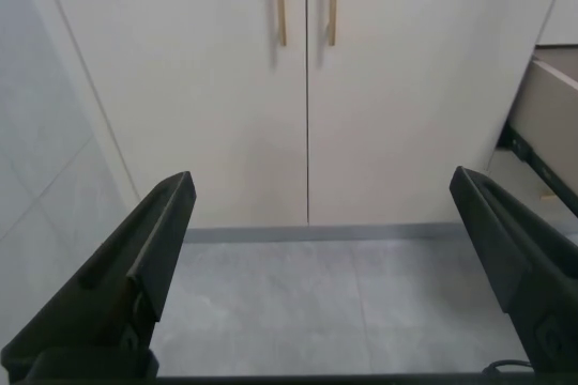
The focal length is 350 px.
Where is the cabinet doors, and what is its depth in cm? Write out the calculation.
Location: (385, 96)
Endpoints: (307, 112), (507, 112)
Size in pixels = 507 - 307 = 200 px
True size ~ 40.2 cm
Distance = focal length * true size / size in pixels = 350 * 40.2 / 200 = 70.4 cm
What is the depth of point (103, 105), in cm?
67.9
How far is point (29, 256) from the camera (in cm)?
54.9
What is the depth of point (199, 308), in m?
0.861
